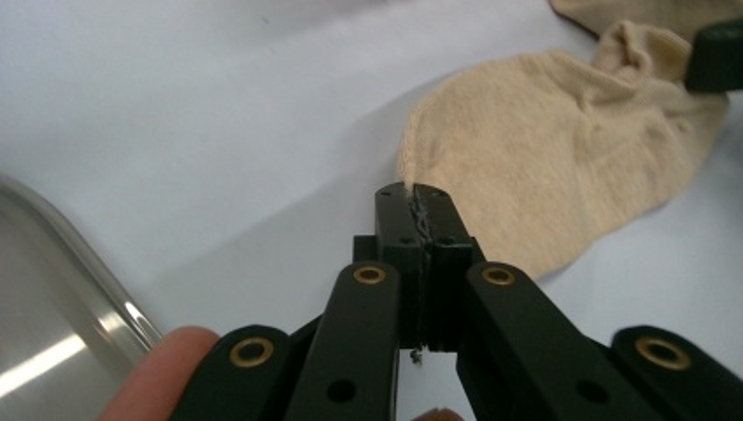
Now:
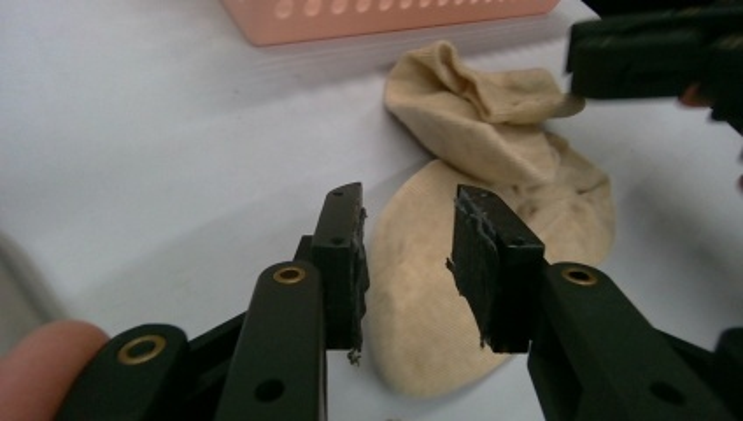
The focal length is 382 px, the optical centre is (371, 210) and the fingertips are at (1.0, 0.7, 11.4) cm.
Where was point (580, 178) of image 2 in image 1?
[674, 98]
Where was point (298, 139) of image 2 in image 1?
[339, 71]
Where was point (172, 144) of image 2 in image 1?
[202, 86]
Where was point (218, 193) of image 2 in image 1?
[257, 139]
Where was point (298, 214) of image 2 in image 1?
[346, 159]
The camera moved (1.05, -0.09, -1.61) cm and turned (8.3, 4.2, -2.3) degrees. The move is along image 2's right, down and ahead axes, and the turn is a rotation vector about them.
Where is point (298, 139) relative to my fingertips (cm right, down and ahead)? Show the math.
Same point in image 1: (339, 71)
Lens distortion: small
Corrected for the turn = (339, 71) rotated by (-8.3, -4.2, 2.3) degrees = (317, 128)
Shift in x = 317 - 298 = 19 px
Pixels from centre = 317 - 371 = -54 px
Depth = (focal length · move right - pixels from centre · move ahead) / shift = (382 · 1.05 - (-54) · (-1.61)) / 19 = (401.1 - 86.94) / 19 = 314.16 / 19 = 16.5 cm
Right of the camera = (x - centre x) · depth / focal length = (298 - 371) · 16.5 / 382 = -3.2 cm
Down from the camera = (y - centre y) · depth / focal length = (139 - 210) · 16.5 / 382 = -3.1 cm
From the fingertips = (right, down, depth) - fingertips = (-3.2, -3.1, 16.5) - (1.0, 0.7, 11.4) = (-4.2, -3.8, 5.1) cm
Between the fingers? no
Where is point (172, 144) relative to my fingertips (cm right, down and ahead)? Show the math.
Same point in image 1: (202, 86)
Lens distortion: small
Corrected for the turn = (202, 86) rotated by (-8.3, -4.2, 2.3) degrees = (179, 135)
Shift in y = 135 - 144 = -9 px, too small to triangulate
Depth ≈ 14.5 cm
Right of the camera = (x - centre x) · depth / focal length = (172 - 371) · 14.5 / 382 = -7.6 cm
Down from the camera = (y - centre y) · depth / focal length = (144 - 210) · 14.5 / 382 = -2.5 cm
From the fingertips = (right, down, depth) - fingertips = (-7.6, -2.5, 14.5) - (1.0, 0.7, 11.4) = (-8.6, -3.2, 3.1) cm
Between the fingers? no
